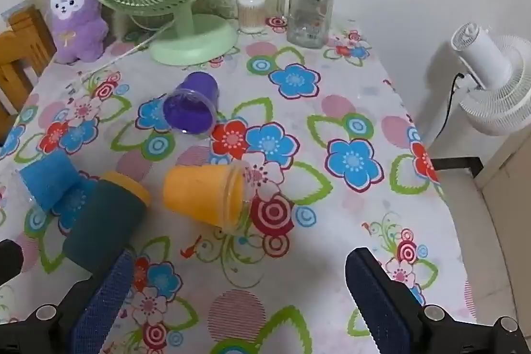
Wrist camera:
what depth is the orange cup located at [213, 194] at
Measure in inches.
about 11.1 in
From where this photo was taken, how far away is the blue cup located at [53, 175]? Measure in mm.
about 327 mm
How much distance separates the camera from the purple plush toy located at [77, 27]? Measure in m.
about 0.479 m
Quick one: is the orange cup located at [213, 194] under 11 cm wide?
yes
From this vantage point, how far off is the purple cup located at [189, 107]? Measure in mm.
about 430 mm
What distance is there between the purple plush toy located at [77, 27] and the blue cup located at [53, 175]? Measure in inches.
about 13.4 in
